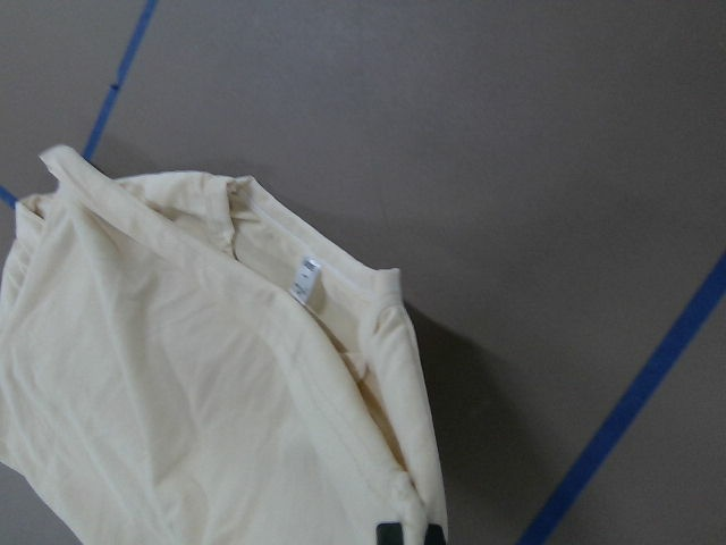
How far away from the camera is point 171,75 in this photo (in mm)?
367

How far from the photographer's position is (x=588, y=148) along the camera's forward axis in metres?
0.264

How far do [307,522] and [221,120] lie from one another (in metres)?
0.253

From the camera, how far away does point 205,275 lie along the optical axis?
321 mm

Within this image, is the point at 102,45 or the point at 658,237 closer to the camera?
the point at 658,237

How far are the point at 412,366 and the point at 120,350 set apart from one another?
0.213 metres

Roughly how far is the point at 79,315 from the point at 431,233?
0.850 ft

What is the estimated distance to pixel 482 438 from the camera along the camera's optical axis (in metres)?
0.282

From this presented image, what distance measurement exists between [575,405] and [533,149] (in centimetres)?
13.3

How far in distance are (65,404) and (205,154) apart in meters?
0.204

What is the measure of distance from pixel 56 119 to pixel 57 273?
124 millimetres

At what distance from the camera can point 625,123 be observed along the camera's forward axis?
258 millimetres

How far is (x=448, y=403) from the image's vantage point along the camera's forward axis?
28.9 cm

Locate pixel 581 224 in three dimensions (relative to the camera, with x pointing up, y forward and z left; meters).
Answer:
(0.023, 0.264, -0.109)

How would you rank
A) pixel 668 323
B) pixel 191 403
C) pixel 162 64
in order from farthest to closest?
pixel 162 64 > pixel 191 403 > pixel 668 323

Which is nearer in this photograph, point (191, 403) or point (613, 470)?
point (613, 470)

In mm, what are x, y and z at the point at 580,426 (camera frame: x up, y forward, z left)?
(-78, 263, -108)

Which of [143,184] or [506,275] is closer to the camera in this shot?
[506,275]

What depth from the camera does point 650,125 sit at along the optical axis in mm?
253

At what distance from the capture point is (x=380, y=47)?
1.009 feet

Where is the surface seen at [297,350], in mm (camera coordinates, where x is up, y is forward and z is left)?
(-43, 285, 36)

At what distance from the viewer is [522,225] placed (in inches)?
10.80

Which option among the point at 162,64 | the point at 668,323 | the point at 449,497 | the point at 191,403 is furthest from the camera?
the point at 162,64
